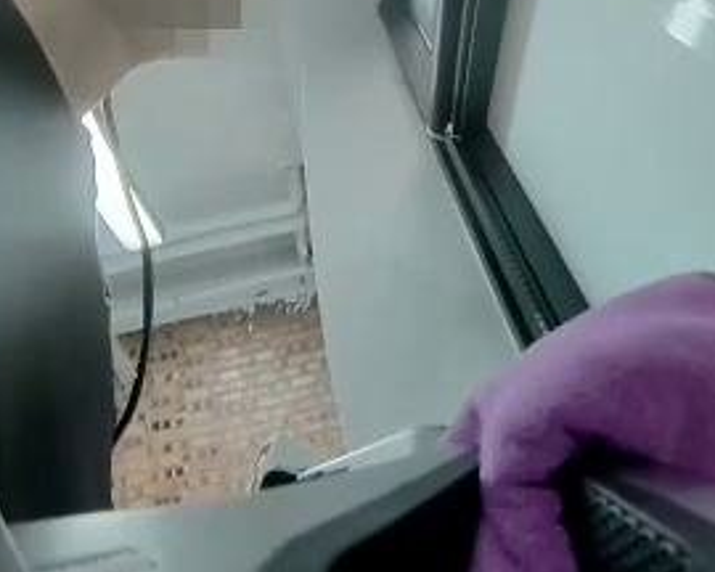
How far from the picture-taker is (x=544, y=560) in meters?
0.078

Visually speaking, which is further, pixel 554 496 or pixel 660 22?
pixel 660 22

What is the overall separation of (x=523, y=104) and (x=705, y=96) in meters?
0.374

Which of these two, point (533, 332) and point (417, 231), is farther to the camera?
point (417, 231)

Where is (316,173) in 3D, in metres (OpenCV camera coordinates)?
(-0.095, -0.239, 0.883)

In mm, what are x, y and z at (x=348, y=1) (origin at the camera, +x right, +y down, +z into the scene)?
(-114, -1096, 1414)

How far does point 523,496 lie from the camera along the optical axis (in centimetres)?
8.4

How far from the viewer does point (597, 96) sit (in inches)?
15.56

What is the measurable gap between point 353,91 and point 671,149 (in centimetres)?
92.6

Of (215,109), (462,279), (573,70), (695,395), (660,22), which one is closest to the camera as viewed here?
(695,395)

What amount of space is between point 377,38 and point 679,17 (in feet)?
3.936

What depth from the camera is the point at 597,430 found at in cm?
7.8

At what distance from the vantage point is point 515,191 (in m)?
0.652

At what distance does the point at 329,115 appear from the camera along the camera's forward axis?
39.69 inches

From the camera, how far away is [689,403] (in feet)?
0.227

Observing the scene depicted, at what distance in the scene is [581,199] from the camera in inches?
18.90

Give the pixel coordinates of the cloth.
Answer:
(668, 369)

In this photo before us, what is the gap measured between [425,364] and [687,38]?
54.1 cm
